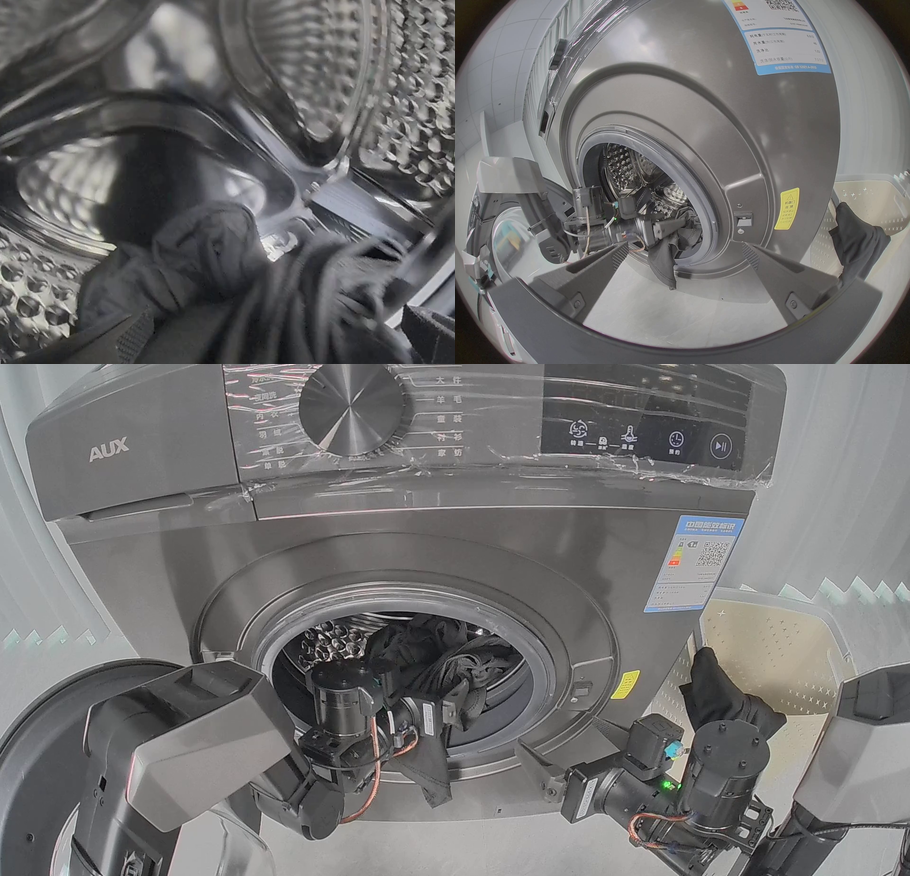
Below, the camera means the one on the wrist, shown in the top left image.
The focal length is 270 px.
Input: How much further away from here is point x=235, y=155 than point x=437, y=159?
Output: About 9.1 cm
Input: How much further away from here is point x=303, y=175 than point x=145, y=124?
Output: About 8.3 cm
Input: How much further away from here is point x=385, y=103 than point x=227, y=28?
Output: About 5.9 cm
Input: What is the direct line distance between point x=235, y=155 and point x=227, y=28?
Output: About 13.9 cm
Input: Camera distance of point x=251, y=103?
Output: About 26.9 cm
